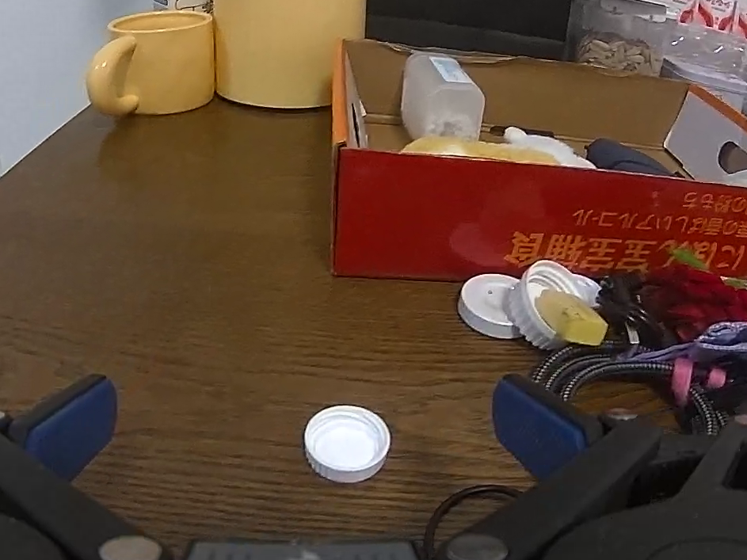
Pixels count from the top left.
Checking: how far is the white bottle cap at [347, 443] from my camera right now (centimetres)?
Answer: 19.6 centimetres
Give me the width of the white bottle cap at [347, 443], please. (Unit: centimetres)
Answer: 3.1 centimetres
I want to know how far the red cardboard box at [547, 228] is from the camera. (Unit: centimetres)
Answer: 27.2 centimetres
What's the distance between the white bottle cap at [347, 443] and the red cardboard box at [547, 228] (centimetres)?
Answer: 14.9 centimetres
